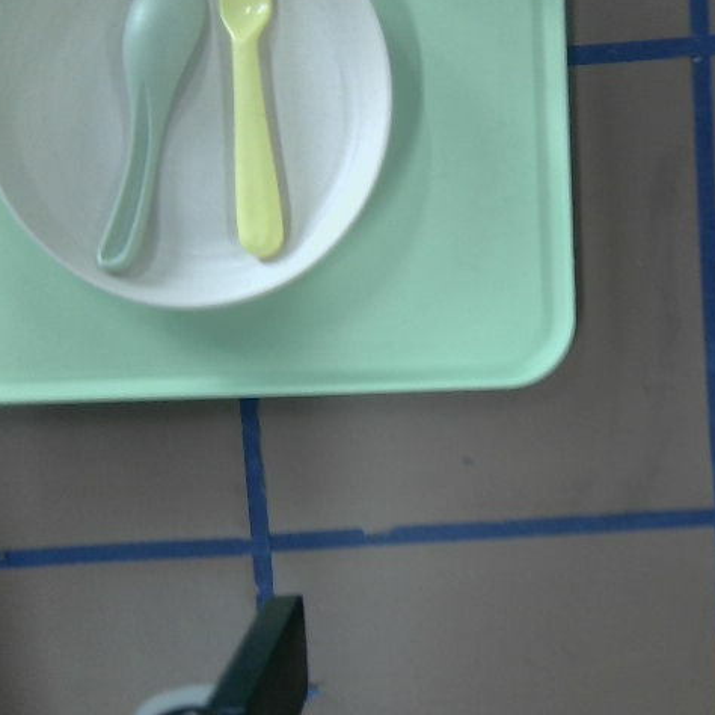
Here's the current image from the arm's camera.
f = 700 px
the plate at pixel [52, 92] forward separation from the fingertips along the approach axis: 20.6 cm
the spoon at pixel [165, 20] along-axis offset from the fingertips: 20.0 cm
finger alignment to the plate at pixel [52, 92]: 22.0 cm left, 16.9 cm up
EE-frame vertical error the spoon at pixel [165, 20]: 20.1 cm up
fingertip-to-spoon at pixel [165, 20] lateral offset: 15.8 cm left
